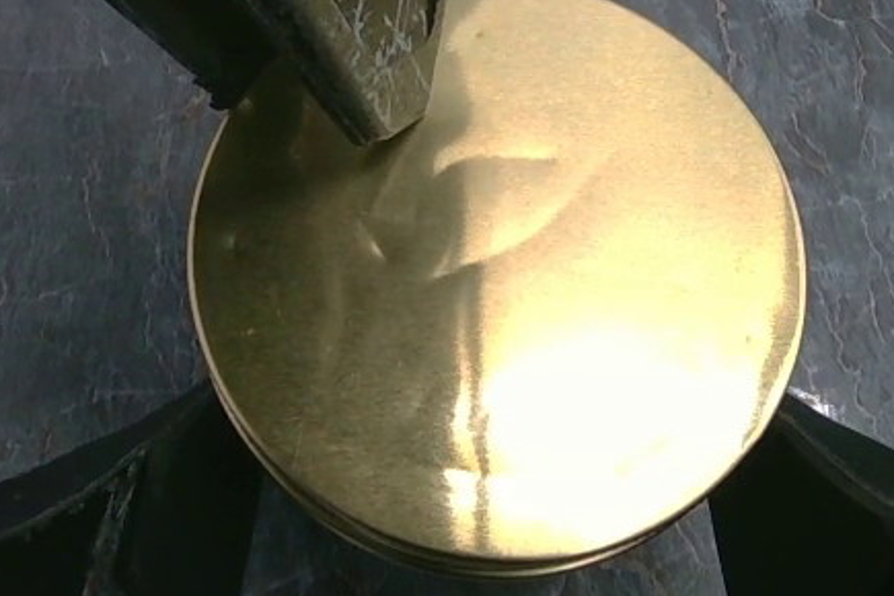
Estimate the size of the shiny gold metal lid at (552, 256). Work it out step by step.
True span ≈ 7.6 cm
Endpoints: (234, 418), (770, 147)
Span in pixels = sqrt((770 - 234)^2 + (418 - 147)^2) = 601 px
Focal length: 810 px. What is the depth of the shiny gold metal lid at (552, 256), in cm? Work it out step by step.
Distance from the camera = focal length * true span / span in pixels = 810 * 7.6 / 601 = 10.2 cm
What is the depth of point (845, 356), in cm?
17.9
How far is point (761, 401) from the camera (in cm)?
9.7
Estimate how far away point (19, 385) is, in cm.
15.3
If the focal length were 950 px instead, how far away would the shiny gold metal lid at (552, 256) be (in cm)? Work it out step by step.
Distance from the camera = focal length * true span / span in pixels = 950 * 7.6 / 601 = 12.0 cm
